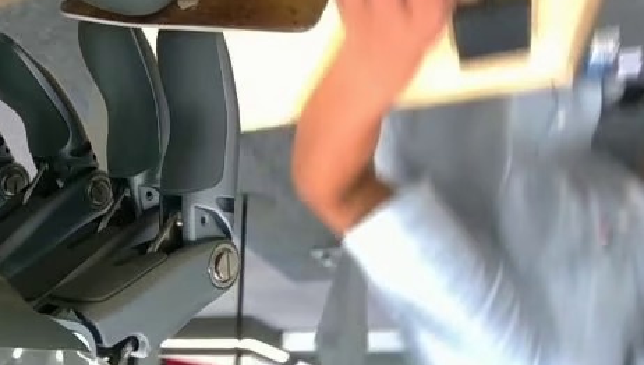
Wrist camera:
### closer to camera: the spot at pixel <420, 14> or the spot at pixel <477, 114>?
The spot at pixel <420, 14>.

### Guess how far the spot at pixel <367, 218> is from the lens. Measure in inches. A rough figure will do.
20 in.

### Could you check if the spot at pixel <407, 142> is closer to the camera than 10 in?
No.

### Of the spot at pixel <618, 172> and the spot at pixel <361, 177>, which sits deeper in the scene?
The spot at pixel <618, 172>.

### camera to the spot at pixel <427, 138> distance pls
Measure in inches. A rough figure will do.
24 in.

